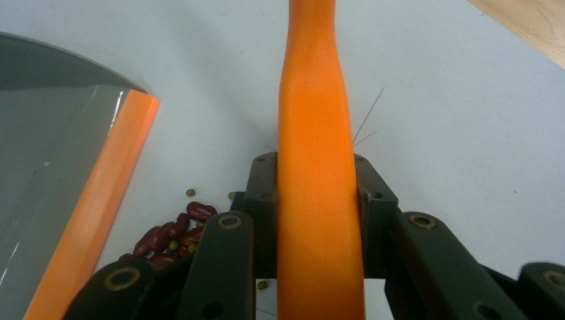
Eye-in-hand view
Prompt: The handle at 317,166 or the beans at 173,234, farther from camera?
[A] the handle
[B] the beans
Response: B

Prompt: Straight-line distance, the beans at 173,234 to the handle at 317,166?
[A] 366 mm
[B] 177 mm
[C] 86 mm
[D] 755 mm
Response: C

Prompt: Work out how far the point at 376,22 is from the camera's viewpoint.
[A] 50 mm
[B] 25 mm
[C] 99 mm
[D] 199 mm
Response: D

Prompt: Tell me which of the point at 440,114 and the point at 69,226 is more distant from the lens.
[A] the point at 69,226
[B] the point at 440,114
Response: B

